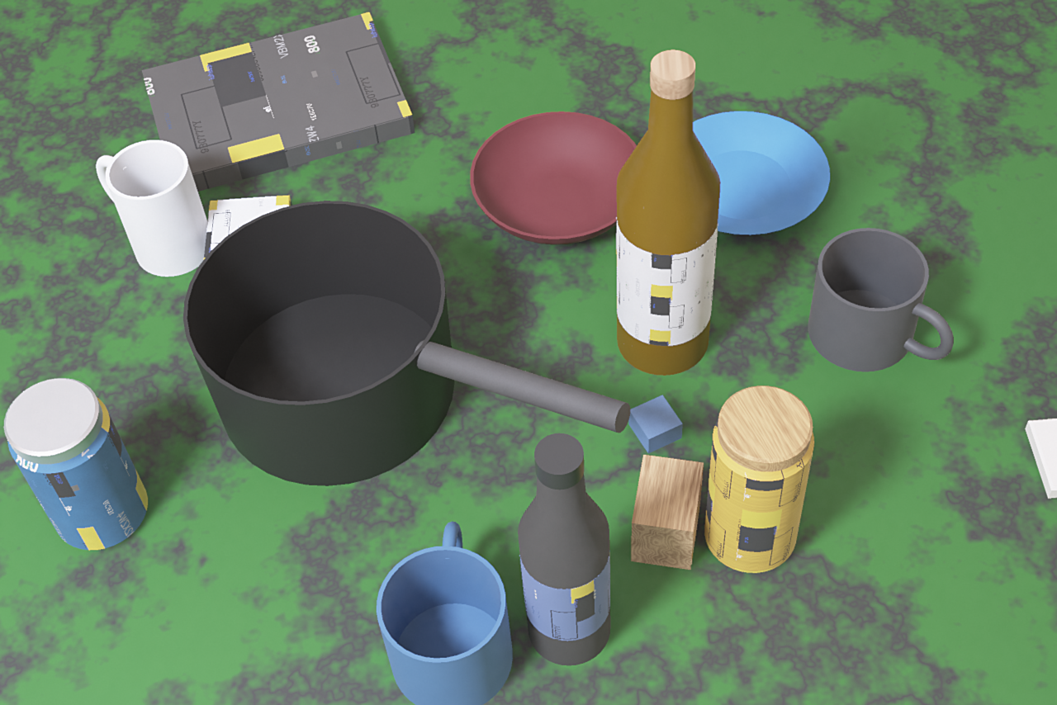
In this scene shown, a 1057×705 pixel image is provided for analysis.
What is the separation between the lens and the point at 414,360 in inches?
43.29

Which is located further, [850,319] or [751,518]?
[850,319]

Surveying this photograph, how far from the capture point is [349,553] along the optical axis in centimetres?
113.4

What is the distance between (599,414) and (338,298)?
339mm

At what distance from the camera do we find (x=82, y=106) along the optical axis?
56.94 inches

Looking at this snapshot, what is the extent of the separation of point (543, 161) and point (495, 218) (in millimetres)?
109

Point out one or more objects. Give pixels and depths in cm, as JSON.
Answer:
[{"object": "plate", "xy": [763, 171], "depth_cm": 134.6}]

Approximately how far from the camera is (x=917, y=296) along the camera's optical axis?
3.792 feet

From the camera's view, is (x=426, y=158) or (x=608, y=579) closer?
(x=608, y=579)

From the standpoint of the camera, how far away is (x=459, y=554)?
103.8 centimetres

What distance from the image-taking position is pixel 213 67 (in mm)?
1438

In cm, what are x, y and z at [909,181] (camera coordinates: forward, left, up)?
(133.5, -34.0, 15.3)

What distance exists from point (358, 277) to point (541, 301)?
0.16 metres

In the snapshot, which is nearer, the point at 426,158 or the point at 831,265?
the point at 831,265

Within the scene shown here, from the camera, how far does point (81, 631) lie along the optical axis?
1.10m

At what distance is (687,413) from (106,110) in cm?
65.3

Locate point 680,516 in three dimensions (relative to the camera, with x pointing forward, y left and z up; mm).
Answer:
(1075, -109, -118)

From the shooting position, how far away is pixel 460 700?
1035 millimetres
